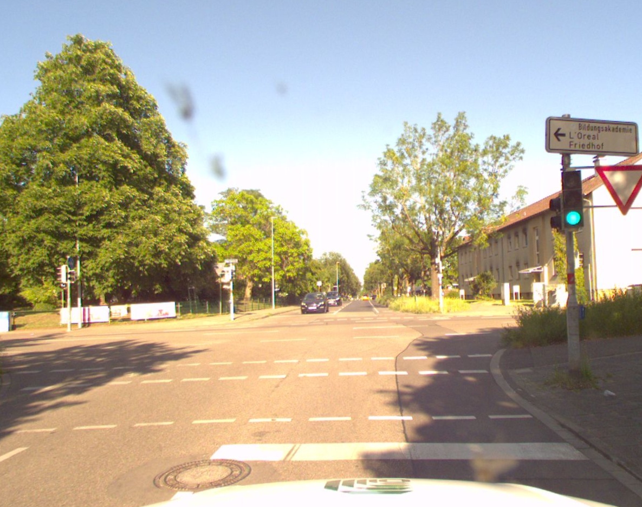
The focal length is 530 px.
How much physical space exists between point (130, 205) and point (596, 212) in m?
28.8

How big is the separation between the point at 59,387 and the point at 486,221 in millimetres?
30705

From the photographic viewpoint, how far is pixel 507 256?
50317 millimetres

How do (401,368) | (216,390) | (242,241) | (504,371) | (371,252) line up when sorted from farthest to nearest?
(371,252), (242,241), (401,368), (504,371), (216,390)

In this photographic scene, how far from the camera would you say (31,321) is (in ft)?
102

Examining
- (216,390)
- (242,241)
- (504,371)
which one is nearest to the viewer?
(216,390)

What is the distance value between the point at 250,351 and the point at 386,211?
2497 centimetres

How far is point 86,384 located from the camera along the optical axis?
964 centimetres

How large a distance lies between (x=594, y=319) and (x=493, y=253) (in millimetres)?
44463

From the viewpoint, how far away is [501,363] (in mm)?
9684

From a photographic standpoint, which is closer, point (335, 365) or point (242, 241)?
point (335, 365)

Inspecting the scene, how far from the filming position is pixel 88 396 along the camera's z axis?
8.57 meters

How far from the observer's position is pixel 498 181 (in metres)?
34.7

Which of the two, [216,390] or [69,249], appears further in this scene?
[69,249]

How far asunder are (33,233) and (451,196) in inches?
913

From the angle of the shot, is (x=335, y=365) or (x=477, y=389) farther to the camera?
(x=335, y=365)

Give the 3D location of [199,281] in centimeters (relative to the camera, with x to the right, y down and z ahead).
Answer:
(-728, 174, 3274)

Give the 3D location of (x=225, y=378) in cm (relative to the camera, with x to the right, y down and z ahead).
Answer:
(-164, 218, 922)

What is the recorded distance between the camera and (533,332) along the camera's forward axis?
11.6 metres

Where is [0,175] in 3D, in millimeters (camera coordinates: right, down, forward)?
(-15725, -3727, 27532)

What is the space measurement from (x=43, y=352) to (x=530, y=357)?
14.2m

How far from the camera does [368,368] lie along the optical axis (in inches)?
379

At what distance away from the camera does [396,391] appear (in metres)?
7.52
